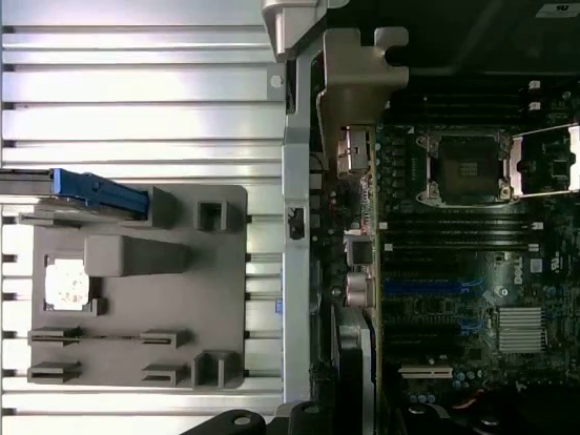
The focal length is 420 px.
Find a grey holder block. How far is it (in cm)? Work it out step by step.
Position in the image: (110, 254)
Edge pixels: (136, 237), (136, 274)
Apparent size = 274 − 237 = 37 px
Real size ≈ 2.7 cm
Depth = focal length × real size / apparent size = 420 × 2.7 / 37 = 30.6 cm
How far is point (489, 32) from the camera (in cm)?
33.1
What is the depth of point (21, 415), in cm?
43.1
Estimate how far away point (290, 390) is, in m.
0.255
